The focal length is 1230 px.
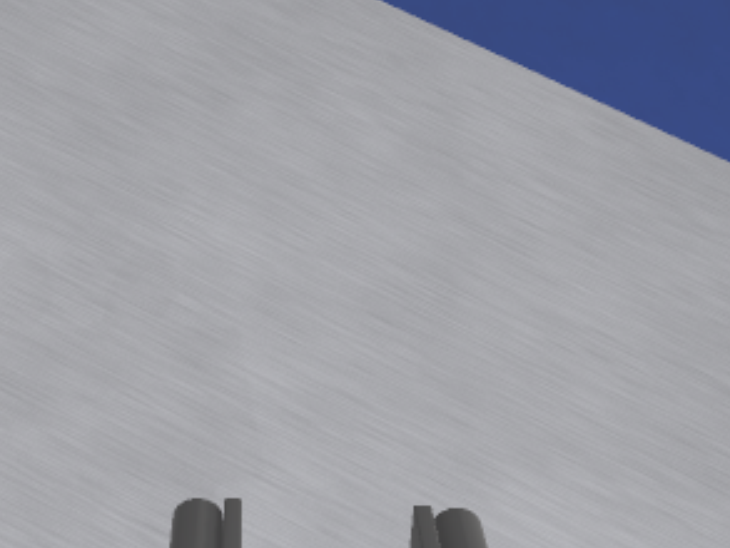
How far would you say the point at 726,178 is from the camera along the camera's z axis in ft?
1.11

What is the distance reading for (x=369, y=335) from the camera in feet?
0.94

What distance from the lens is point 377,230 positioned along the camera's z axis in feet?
0.99

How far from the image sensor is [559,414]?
0.29m

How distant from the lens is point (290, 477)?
264mm

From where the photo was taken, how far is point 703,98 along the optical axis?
1509mm

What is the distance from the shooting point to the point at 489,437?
0.926ft

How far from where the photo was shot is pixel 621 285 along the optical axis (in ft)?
1.03
